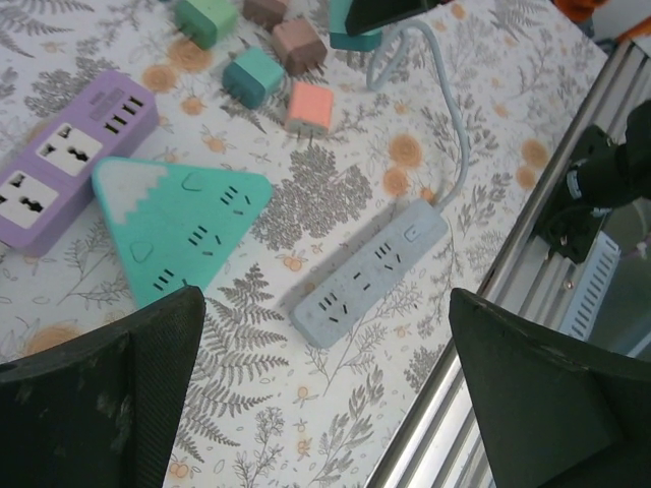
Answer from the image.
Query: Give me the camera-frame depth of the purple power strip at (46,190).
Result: 28.8 centimeters.
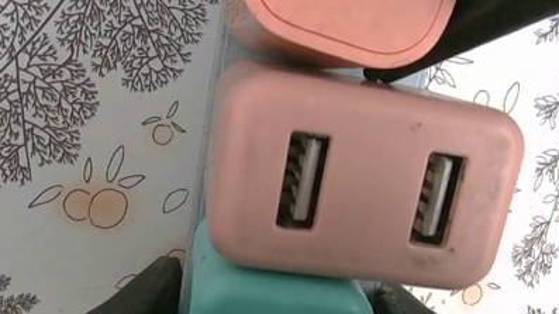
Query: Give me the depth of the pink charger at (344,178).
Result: 7.6 centimeters.
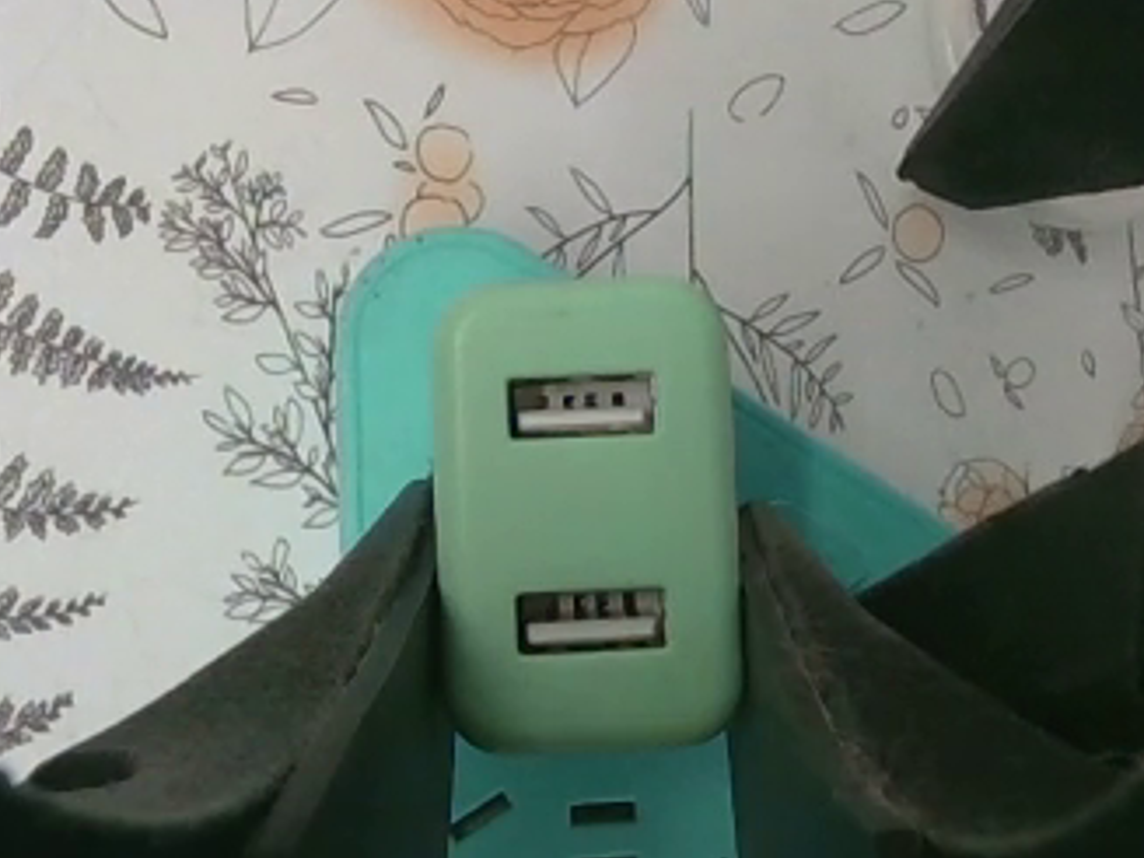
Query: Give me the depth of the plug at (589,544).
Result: 11.8 centimeters.
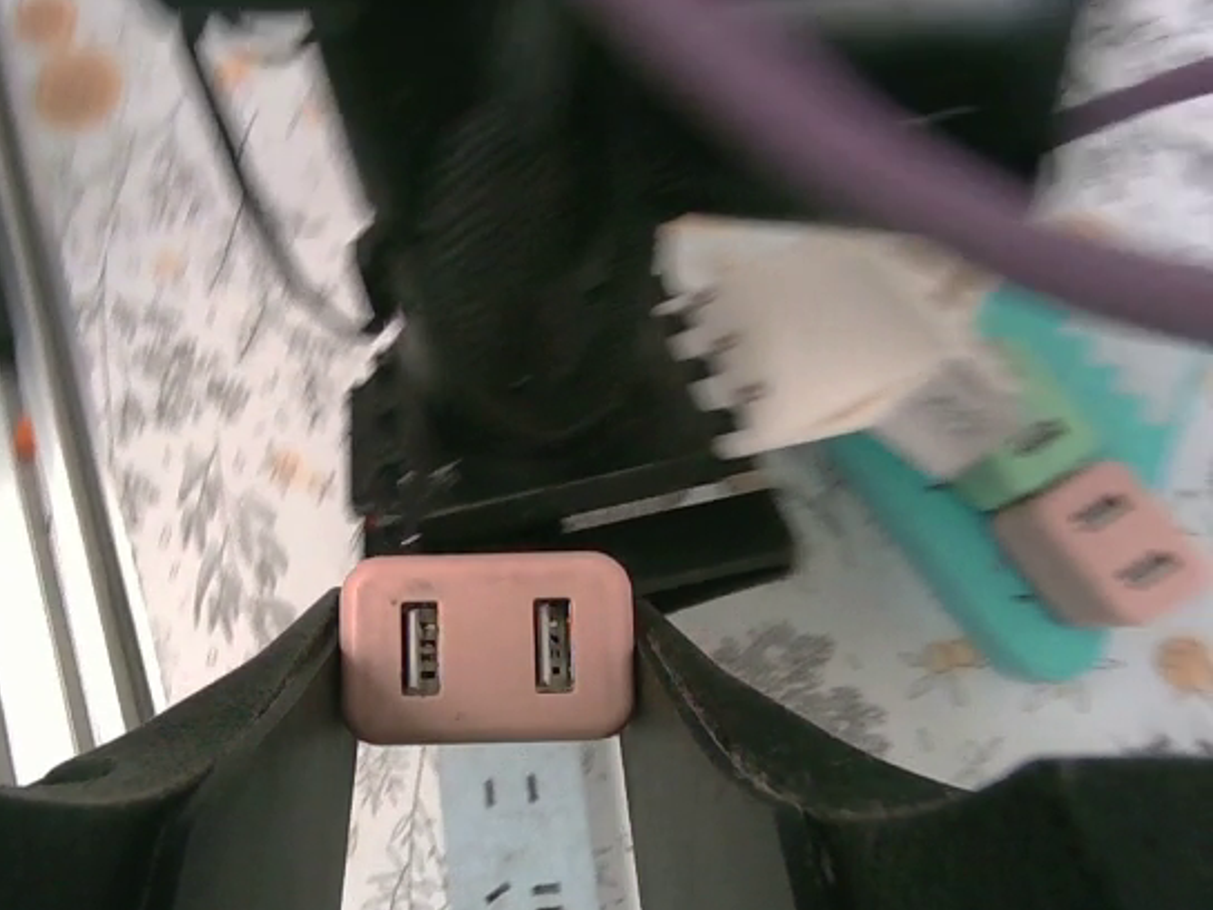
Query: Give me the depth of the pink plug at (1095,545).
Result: 22.4 centimeters.
